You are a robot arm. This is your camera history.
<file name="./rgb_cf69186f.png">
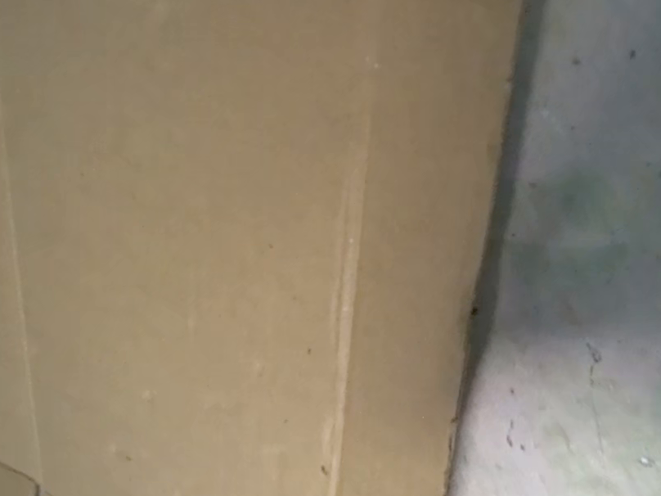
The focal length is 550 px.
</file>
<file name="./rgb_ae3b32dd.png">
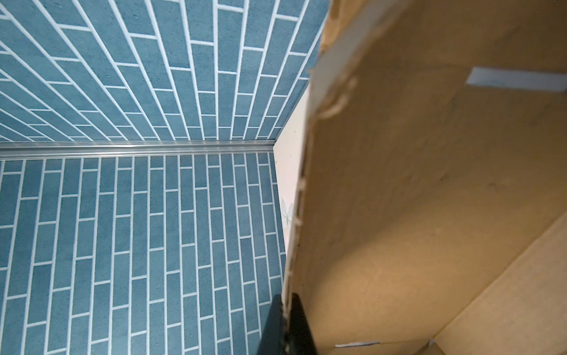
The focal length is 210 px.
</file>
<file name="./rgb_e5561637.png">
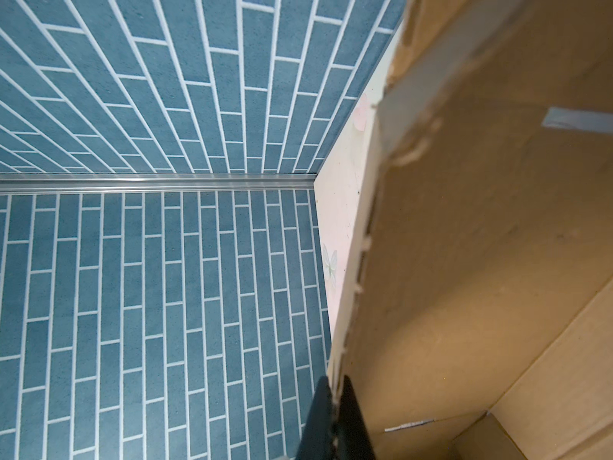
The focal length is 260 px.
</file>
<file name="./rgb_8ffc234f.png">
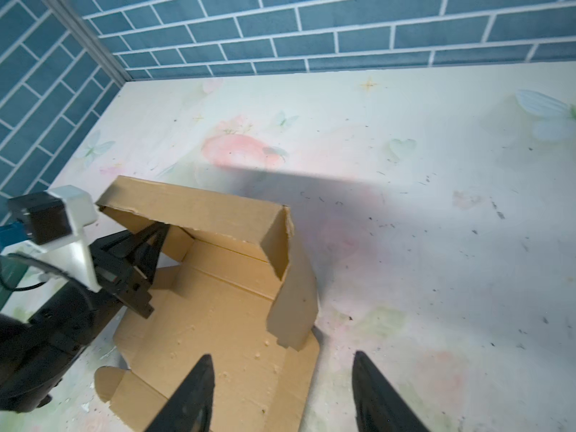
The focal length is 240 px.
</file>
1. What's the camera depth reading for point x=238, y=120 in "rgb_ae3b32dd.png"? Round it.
roughly 59 centimeters
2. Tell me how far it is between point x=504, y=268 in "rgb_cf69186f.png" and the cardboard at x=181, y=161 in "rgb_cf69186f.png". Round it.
roughly 10 centimeters
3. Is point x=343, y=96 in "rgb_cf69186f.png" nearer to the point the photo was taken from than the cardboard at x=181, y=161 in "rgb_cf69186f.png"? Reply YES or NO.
YES
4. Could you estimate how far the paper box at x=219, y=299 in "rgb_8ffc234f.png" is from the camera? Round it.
roughly 31 centimeters
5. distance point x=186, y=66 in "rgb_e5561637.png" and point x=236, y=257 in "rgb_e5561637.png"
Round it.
roughly 42 centimeters
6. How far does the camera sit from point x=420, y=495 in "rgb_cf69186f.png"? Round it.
roughly 15 centimeters
